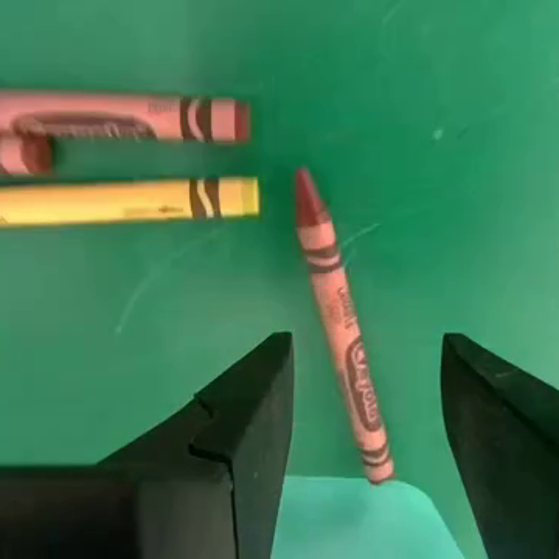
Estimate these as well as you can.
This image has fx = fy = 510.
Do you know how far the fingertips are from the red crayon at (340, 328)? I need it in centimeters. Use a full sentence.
Distance from the claw tips to the red crayon at (340, 328) is estimated at 2.0 cm.
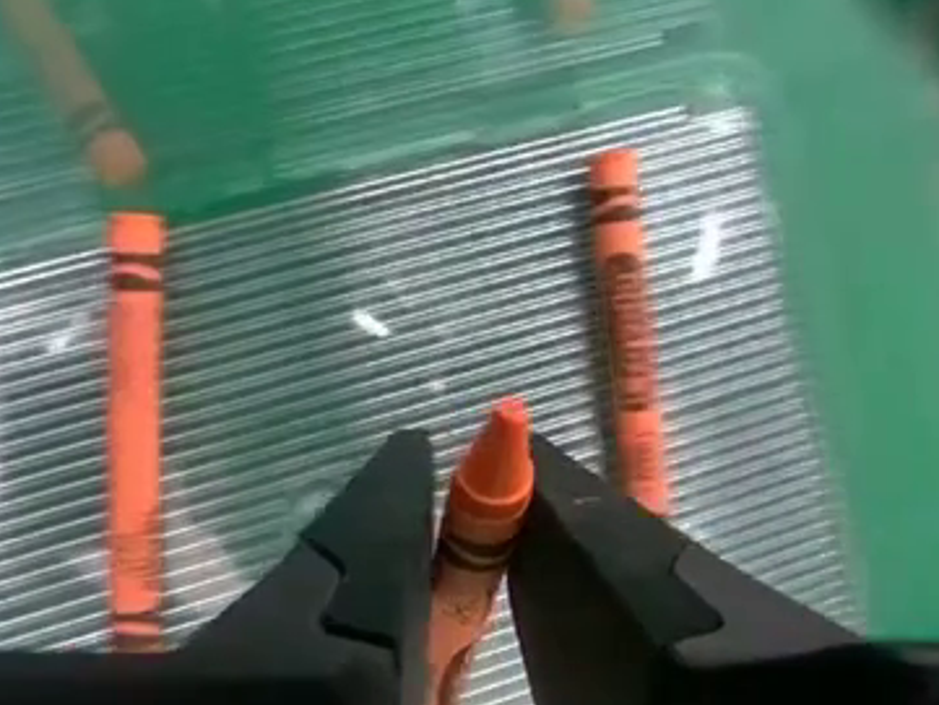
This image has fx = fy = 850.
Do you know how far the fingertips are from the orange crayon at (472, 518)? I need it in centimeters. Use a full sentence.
Distance from the claw tips to the orange crayon at (472, 518) is estimated at 2.1 cm.
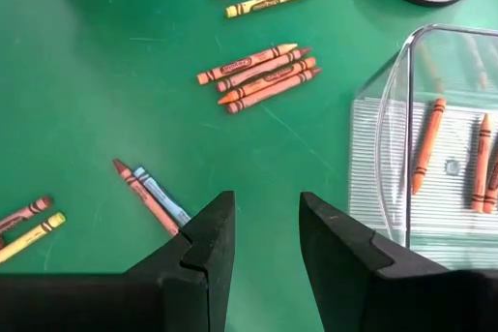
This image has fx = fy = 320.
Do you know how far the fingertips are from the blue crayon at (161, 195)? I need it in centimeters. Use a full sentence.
Distance from the claw tips to the blue crayon at (161, 195) is estimated at 16.1 cm.
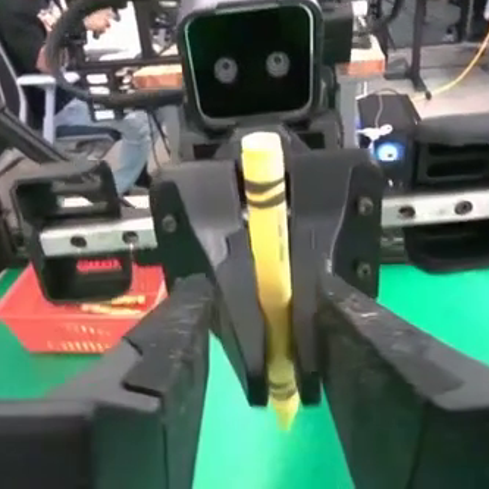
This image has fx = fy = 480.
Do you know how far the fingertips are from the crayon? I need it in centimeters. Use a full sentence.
Distance from the claw tips to the crayon is estimated at 1.1 cm.
